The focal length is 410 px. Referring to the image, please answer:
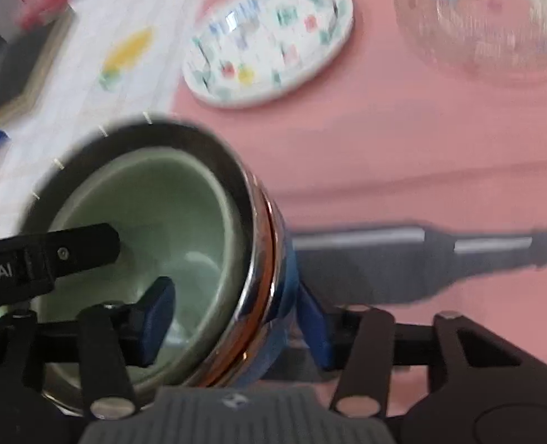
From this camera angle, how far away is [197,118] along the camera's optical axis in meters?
0.301

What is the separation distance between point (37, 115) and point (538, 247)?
19.87 inches

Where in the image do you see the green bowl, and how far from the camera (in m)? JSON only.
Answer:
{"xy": [154, 215], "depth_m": 0.159}

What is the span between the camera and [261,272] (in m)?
0.119

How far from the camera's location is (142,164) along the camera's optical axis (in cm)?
15.3

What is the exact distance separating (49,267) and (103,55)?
0.373 m

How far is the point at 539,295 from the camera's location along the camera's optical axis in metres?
0.163

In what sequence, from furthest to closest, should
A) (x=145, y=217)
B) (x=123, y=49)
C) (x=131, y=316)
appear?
(x=123, y=49) → (x=145, y=217) → (x=131, y=316)

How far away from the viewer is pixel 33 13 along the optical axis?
1560mm

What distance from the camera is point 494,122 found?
8.06 inches

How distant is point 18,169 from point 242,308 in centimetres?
40.0

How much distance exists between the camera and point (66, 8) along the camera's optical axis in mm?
509

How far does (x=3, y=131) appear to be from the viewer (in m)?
0.461

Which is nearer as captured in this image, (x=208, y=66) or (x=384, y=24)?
(x=384, y=24)

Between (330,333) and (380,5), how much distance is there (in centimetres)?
26.6

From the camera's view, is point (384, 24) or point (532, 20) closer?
point (532, 20)

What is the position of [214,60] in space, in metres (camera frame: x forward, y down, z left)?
(0.314, -0.128, 0.045)

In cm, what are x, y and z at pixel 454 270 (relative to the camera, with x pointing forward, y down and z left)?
(18.6, 2.4, -8.6)
